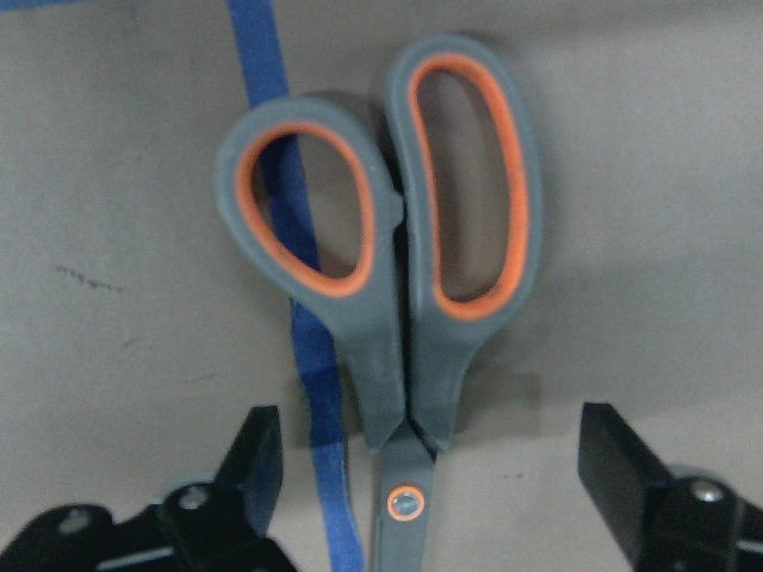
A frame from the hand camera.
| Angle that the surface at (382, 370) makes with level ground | 7 degrees |
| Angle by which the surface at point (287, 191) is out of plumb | 89 degrees |
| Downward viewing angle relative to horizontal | 80 degrees |
